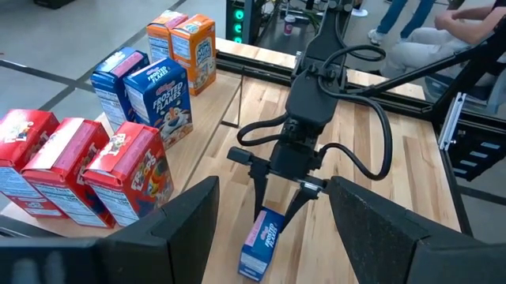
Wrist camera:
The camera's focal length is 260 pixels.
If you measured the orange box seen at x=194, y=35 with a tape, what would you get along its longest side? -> ~13 centimetres
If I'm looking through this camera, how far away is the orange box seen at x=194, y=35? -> ~41 centimetres
